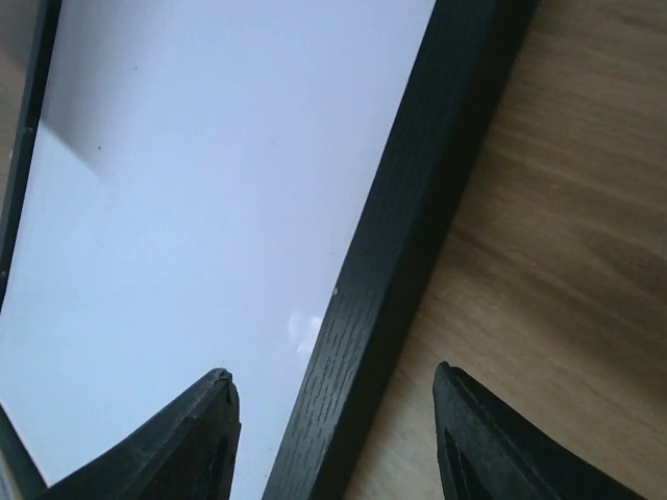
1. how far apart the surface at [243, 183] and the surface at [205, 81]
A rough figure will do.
approx. 6cm
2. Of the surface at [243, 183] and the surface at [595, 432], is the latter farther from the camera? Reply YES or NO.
NO
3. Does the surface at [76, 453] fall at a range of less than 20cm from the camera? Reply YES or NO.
NO
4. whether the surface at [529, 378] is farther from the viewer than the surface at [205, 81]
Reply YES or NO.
NO
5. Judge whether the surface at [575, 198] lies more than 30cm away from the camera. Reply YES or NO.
NO
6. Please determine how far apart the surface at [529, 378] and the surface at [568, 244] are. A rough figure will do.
approx. 4cm
